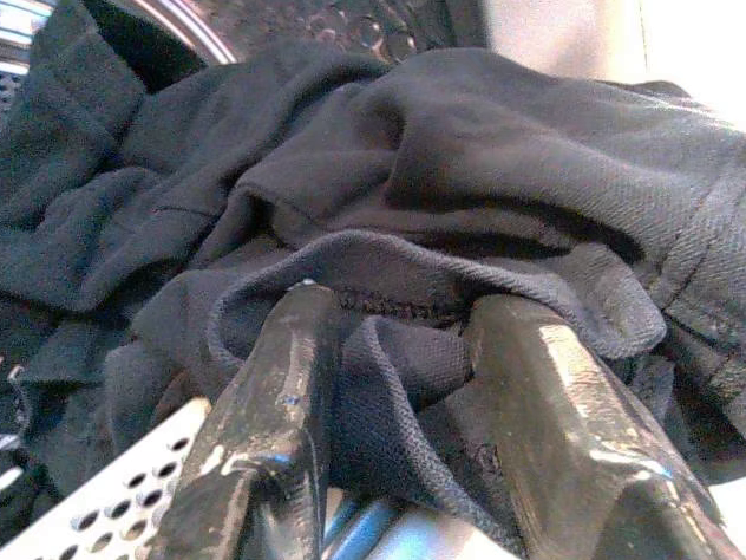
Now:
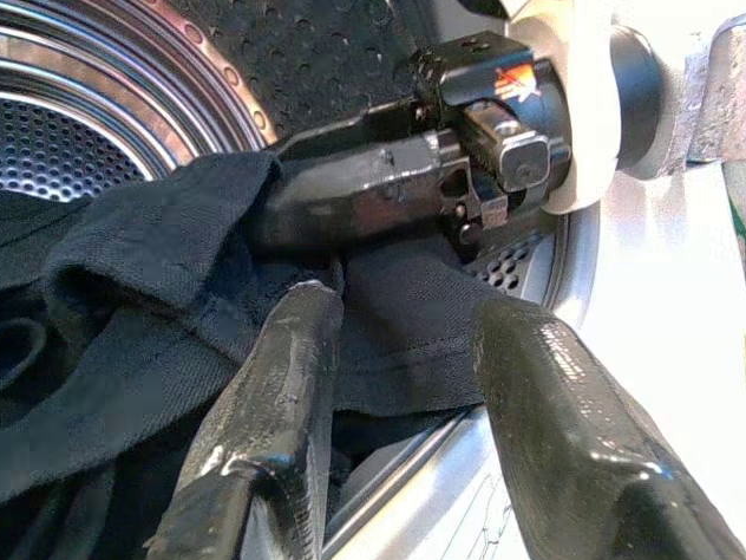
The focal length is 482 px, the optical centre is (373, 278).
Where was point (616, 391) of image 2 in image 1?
on the gripper
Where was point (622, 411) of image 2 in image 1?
on the gripper
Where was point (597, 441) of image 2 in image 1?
on the gripper
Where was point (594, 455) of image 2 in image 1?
on the gripper
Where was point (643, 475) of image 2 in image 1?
on the gripper
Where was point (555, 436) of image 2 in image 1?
on the gripper
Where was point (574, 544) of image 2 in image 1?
on the gripper
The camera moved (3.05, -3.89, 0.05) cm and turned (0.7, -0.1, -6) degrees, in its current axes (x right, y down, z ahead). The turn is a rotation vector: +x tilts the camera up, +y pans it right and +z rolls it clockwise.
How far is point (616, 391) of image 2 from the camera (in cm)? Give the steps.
In image 1: it moves with the camera, so can't triangulate
Estimated depth ≈ 6.4 cm
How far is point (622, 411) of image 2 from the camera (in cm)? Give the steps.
In image 1: it moves with the camera, so can't triangulate
Estimated depth ≈ 6.0 cm
